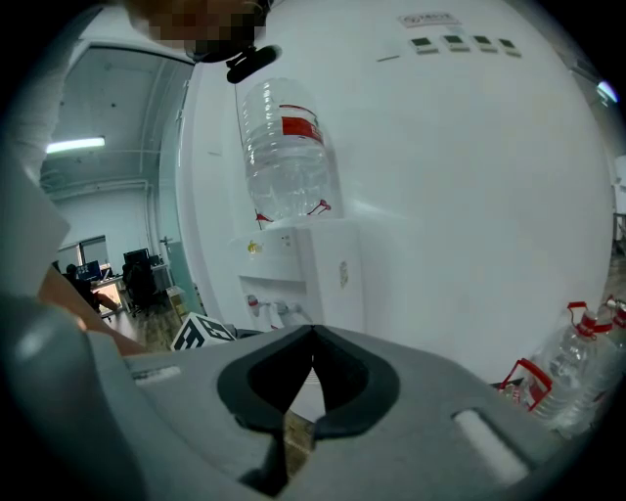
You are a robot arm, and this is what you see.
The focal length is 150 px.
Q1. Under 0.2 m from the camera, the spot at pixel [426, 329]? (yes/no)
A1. No

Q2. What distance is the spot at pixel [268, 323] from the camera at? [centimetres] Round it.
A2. 42 cm

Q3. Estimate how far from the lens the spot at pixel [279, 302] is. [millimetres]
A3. 298 mm

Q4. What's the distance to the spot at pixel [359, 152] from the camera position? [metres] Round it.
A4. 0.42 m

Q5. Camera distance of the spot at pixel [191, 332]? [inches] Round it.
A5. 6 in

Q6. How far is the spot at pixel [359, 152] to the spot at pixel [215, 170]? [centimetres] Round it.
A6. 84 cm

